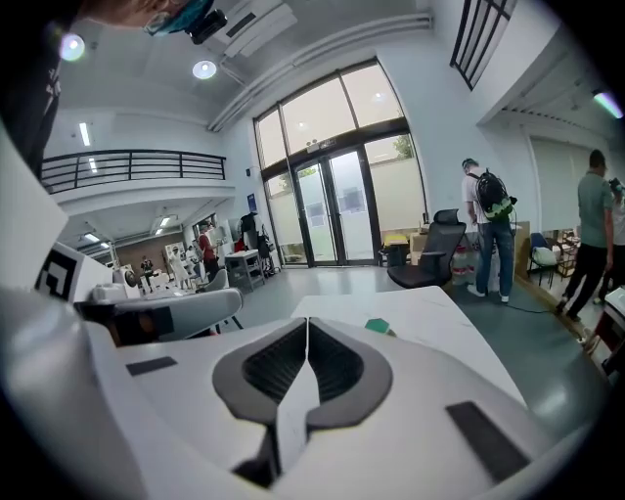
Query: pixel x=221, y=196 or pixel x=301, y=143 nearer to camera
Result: pixel x=301, y=143
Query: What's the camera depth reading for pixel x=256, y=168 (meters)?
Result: 3.42
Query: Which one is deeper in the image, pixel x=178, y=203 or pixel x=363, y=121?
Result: pixel x=178, y=203
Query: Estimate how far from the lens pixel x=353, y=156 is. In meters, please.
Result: 2.55
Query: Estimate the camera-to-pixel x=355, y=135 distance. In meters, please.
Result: 2.35
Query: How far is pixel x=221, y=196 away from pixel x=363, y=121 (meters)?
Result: 3.94
